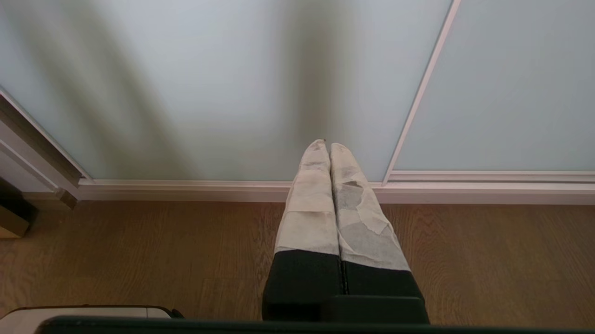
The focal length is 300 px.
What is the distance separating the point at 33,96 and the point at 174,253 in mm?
472

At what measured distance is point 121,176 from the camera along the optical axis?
82.7cm

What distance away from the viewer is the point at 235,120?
656mm

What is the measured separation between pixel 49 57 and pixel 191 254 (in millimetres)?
534

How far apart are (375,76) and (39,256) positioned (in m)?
0.96

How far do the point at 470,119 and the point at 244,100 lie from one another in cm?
49.7

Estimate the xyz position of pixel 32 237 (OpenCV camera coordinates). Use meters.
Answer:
(-0.739, 0.192, 0.814)

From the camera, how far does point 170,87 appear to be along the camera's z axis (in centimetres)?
58.2

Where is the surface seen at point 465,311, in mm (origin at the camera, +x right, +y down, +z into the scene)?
(415, 364, 748)

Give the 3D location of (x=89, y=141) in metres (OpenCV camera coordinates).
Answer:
(-0.502, -0.062, 0.705)

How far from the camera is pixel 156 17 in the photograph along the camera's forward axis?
47.0cm

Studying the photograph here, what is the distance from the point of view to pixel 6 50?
512 millimetres

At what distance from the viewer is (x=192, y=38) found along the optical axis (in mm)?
499

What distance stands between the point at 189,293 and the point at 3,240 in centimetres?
54.6

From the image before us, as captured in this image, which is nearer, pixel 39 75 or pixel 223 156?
pixel 39 75

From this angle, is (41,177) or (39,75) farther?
(41,177)

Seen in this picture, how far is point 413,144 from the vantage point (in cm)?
72.9

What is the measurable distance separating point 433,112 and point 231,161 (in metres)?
0.49

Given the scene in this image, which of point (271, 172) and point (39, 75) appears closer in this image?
point (39, 75)

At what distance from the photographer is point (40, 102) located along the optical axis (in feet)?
1.98

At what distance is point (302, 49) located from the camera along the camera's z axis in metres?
0.52
